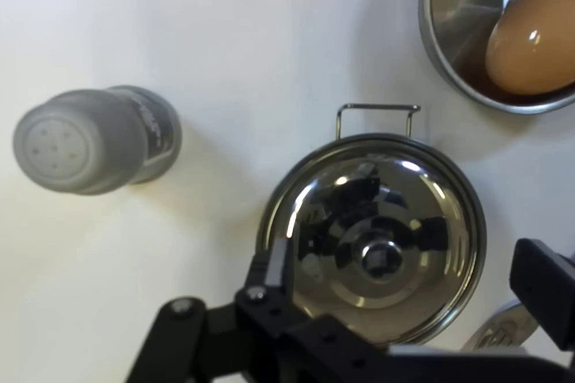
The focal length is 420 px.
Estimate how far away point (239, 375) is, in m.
0.230
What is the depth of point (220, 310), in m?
0.117
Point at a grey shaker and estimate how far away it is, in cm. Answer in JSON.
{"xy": [98, 141], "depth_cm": 13.6}
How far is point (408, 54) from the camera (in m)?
0.202
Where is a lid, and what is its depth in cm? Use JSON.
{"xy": [377, 224], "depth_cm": 17.6}
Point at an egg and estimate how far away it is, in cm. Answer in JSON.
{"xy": [557, 46], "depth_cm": 16.5}
